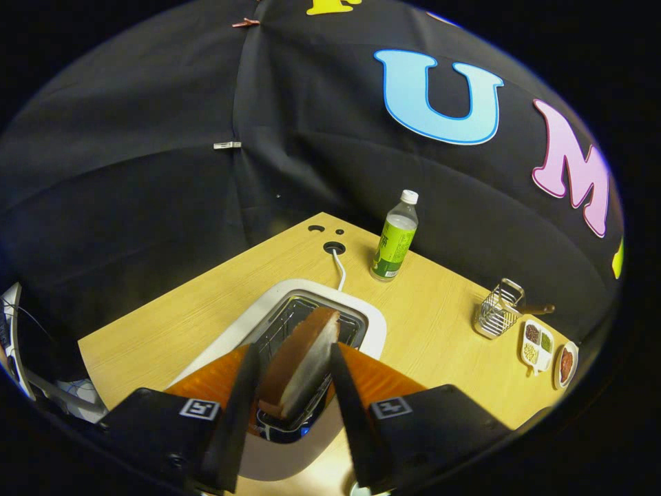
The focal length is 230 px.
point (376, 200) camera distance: 63 cm
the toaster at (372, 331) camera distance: 17 cm
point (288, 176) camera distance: 74 cm
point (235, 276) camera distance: 42 cm
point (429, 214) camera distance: 55 cm
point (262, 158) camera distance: 71 cm
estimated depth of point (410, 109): 43 cm
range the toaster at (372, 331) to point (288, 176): 70 cm
